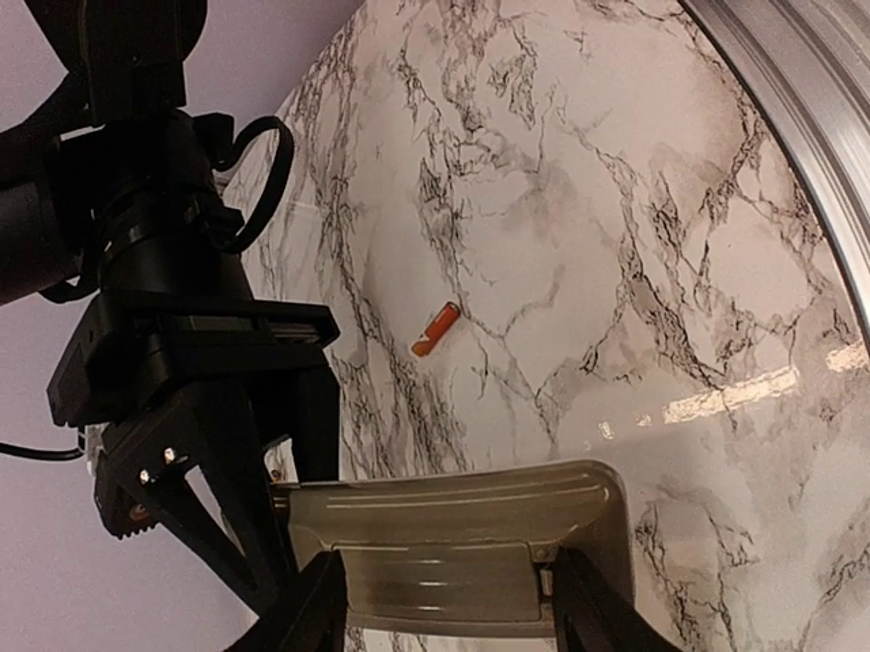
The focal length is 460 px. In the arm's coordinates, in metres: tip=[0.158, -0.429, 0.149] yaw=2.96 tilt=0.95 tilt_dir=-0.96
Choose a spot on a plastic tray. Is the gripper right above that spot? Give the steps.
Plastic tray: pixel (449, 510)
Going straight down, the gripper lands at: (480, 562)
Gap right in the picture ≈ -0.006 m
Gap up in the picture ≈ 0.013 m
Picture right, in the arm's axes = (cos(yaw), sin(yaw)) = (cos(2.96), sin(2.96)) = (-0.984, 0.181)
Picture up, in the arm's axes = (-sin(yaw), cos(yaw)) = (-0.181, -0.984)
Move = gap right × picture right + gap up × picture up = -0.006 × (-0.984, 0.181) + 0.013 × (-0.181, -0.984) = (0.004, -0.014) m
Goal = tip + move = (0.158, -0.429) + (0.004, -0.014) = (0.162, -0.443) m
Length of the move = √(0.004² + (-0.014)²) = 0.015 m
Lined up (within 0.02 m)? 0.015 < 0.02, so yes
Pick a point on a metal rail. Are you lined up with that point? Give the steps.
Metal rail: pixel (802, 122)
Going straight down, the gripper lands at: (480, 562)
Gap right in the picture ≈ 0.095 m
Gap up in the picture ≈ 0.152 m
Picture right, in the arm's axes = (cos(yaw), sin(yaw)) = (cos(2.96), sin(2.96)) = (-0.984, 0.181)
Picture up, in the arm's axes = (-sin(yaw), cos(yaw)) = (-0.181, -0.984)
Move = gap right × picture right + gap up × picture up = 0.095 × (-0.984, 0.181) + 0.152 × (-0.181, -0.984) = (-0.121, -0.132) m
Goal = tip + move = (0.158, -0.429) + (-0.121, -0.132) = (0.037, -0.561) m
Length of the move = √((-0.121)² + (-0.132)²) = 0.179 m
Lined up (within 0.02 m)? 0.179 ≥ 0.02, so no
